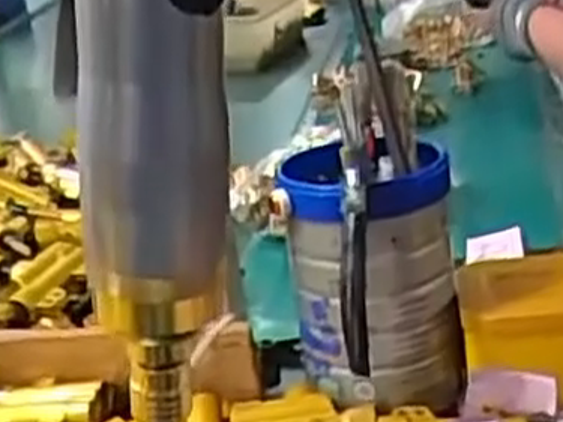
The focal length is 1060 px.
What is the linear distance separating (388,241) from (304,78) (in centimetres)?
80.6

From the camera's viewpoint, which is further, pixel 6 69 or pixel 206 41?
pixel 6 69

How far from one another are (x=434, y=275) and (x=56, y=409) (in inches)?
9.38

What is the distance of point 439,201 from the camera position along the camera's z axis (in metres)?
0.60

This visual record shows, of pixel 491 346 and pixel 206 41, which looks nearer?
pixel 206 41

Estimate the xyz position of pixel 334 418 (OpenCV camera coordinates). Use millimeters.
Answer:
(31, 121, 610)

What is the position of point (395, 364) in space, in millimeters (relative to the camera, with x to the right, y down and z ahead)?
(67, 91, 619)

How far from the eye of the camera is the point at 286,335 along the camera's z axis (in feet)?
2.44

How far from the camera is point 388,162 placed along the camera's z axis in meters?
0.64

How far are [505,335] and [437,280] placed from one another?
0.05 metres

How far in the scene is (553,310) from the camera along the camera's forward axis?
60.3 cm

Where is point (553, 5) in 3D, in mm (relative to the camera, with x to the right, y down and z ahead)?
(319, -241, 1234)

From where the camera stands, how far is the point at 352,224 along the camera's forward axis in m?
0.56

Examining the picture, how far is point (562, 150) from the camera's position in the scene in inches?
42.08

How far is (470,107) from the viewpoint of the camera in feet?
4.17

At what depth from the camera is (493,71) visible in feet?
4.66

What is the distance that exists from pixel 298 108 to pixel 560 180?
1.544ft

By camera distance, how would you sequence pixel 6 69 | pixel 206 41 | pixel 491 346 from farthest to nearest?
pixel 6 69 → pixel 491 346 → pixel 206 41

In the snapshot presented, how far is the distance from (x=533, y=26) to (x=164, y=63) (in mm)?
1008

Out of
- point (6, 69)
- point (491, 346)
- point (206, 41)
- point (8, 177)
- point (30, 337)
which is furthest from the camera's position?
point (6, 69)

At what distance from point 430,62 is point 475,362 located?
2.994 ft

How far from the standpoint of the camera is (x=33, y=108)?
1599 millimetres
